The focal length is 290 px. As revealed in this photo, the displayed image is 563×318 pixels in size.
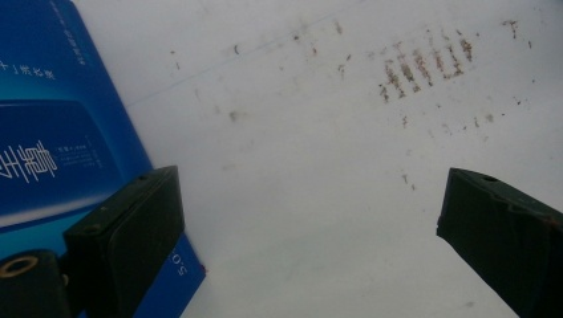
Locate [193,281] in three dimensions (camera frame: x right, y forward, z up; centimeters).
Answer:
(-7.1, 22.9, -9.8)

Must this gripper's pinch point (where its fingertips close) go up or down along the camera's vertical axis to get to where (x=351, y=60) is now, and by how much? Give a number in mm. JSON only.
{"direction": "up", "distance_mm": 83}

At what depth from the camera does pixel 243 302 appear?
0.255m

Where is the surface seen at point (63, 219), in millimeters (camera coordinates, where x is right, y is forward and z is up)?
(-109, 142, -30)

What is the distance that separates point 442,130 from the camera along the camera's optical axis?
0.726 ft

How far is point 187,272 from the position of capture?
228 mm

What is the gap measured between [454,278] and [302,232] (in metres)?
0.134

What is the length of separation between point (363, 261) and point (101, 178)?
0.205 meters

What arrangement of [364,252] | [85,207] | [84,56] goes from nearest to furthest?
[85,207] → [84,56] → [364,252]

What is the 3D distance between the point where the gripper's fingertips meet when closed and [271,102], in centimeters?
12.5

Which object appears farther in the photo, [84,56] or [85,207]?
[84,56]

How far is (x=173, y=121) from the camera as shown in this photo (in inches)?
9.15

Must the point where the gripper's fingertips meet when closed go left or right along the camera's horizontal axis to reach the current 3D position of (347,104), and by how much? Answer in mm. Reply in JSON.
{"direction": "right", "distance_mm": 41}

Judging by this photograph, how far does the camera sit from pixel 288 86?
22.3cm

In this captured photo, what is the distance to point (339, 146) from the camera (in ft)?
0.748

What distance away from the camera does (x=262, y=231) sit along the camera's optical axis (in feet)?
0.798

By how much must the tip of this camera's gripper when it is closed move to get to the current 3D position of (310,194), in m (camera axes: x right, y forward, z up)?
(0.013, 0.122, -0.021)

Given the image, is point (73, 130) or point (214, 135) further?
point (214, 135)

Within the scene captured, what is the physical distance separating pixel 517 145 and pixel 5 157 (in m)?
0.318

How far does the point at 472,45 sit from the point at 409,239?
0.156 m

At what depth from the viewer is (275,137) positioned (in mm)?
230

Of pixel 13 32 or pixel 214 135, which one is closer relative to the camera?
pixel 13 32

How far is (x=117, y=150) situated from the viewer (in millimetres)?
201

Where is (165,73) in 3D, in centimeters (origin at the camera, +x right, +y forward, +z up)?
(-9.2, 22.7, 6.8)

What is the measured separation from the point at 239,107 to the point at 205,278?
152 mm

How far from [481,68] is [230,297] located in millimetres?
275

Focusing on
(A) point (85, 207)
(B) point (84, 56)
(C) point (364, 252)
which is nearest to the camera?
(A) point (85, 207)
